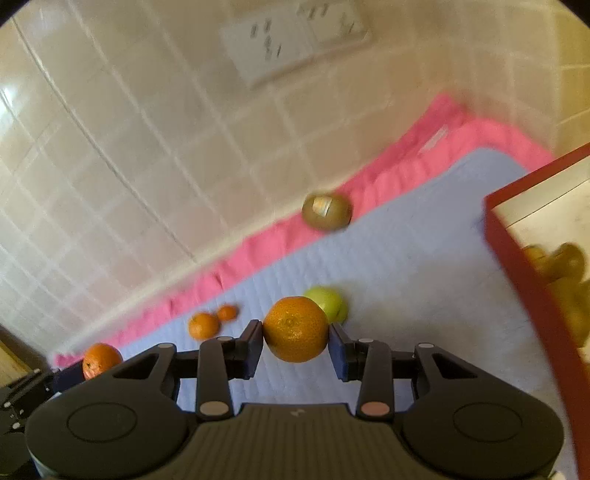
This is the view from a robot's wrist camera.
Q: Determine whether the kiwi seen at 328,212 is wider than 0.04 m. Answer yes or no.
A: Yes
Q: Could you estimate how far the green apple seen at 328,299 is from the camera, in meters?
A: 0.267
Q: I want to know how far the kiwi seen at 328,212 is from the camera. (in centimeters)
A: 34.4
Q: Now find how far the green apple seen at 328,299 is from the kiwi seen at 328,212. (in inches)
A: 5.0
